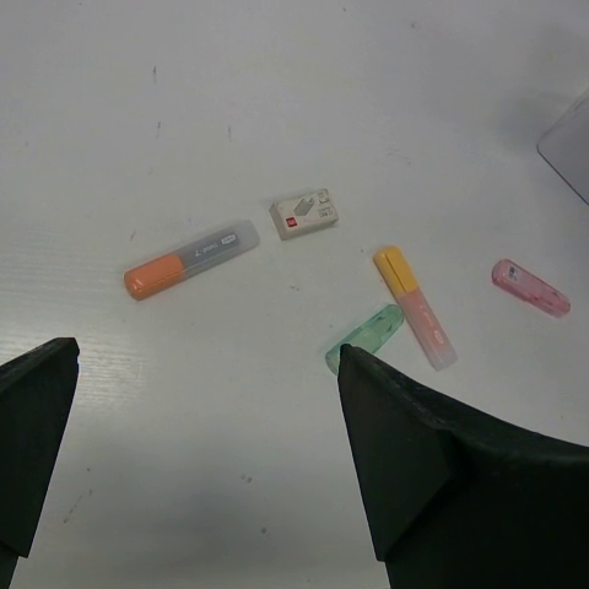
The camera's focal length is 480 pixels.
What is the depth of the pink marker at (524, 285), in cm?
48.6
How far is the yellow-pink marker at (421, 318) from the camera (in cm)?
42.3
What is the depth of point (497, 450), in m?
0.067
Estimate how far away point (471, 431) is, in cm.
7.9
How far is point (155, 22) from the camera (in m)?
0.448
